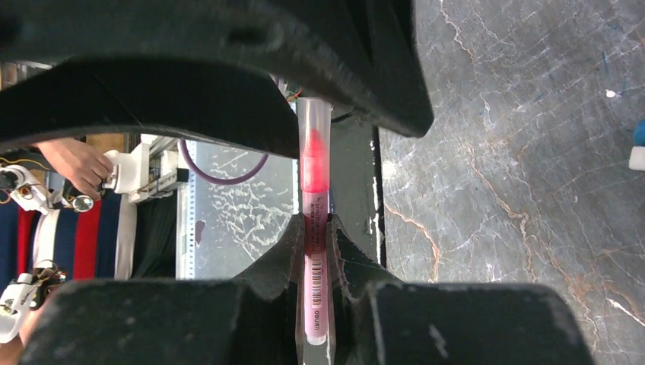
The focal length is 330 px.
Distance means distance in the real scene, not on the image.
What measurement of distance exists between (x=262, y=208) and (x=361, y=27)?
0.382m

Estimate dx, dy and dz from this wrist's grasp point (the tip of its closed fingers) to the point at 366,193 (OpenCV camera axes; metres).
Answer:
(0.044, -0.008, 0.157)

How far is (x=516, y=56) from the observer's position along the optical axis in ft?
0.696

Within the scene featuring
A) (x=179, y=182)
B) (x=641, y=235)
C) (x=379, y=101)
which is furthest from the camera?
(x=179, y=182)

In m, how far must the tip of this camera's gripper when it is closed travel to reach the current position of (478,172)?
0.137

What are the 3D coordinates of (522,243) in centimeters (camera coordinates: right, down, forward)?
(12.6, 3.7, 20.3)

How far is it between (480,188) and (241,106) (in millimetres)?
173

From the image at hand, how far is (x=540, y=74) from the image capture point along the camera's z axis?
20.1cm

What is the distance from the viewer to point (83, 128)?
0.312ft

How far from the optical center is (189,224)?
0.666m

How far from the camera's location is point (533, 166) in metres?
0.201

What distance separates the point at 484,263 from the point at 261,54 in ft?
0.704

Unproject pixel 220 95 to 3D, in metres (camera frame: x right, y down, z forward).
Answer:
(-0.039, -0.034, 0.127)

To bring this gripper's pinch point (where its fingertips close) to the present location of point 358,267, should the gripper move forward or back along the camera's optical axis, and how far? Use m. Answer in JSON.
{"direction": "back", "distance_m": 0.063}

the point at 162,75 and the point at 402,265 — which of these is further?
the point at 402,265

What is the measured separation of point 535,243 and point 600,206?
39mm

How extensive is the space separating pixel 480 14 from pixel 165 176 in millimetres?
682

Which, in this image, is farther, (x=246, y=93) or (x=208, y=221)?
(x=208, y=221)

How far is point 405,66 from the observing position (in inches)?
3.82

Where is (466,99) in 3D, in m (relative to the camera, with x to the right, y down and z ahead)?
(0.105, -0.061, 0.237)

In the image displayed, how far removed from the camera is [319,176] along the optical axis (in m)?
0.136

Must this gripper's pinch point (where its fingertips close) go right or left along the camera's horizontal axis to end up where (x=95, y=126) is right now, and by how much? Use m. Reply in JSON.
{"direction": "left", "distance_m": 0.065}

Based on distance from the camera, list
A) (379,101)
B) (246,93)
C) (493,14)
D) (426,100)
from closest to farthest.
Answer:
(379,101) < (426,100) < (246,93) < (493,14)

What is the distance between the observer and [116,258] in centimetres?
85.4

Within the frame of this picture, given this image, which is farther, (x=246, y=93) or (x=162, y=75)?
(x=246, y=93)

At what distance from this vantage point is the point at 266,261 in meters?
0.092

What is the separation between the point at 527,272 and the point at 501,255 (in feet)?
0.057
